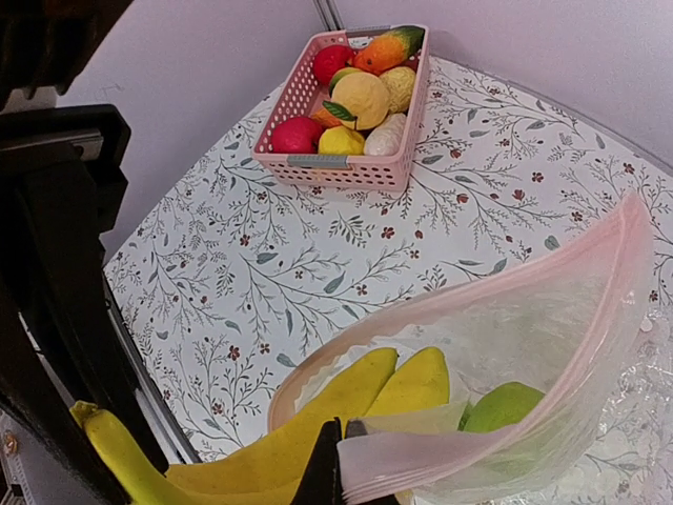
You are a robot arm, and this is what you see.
Query: How far is the point at column 327, row 118 from where the picture was taken?
Result: 49.0 cm.
Query: which is deeper the point at column 470, row 73 or the point at column 576, row 87
Result: The point at column 470, row 73.
Query: Any idea how far the point at column 150, row 376 is from the point at column 484, row 198?
Result: 52.6 cm.
Query: What depth would a depth sensor at the camera report for the point at column 514, row 176?
Result: 42.2 cm.
Query: how far the point at column 260, row 267 from the point at column 327, row 118
Result: 23.1 cm.
Query: Estimate the true distance between the point at column 514, row 176 and the point at column 576, row 87.
Result: 19.1 cm.
Query: How far off is the point at column 150, row 376 from whoever took this picture?
Result: 46.0 cm.
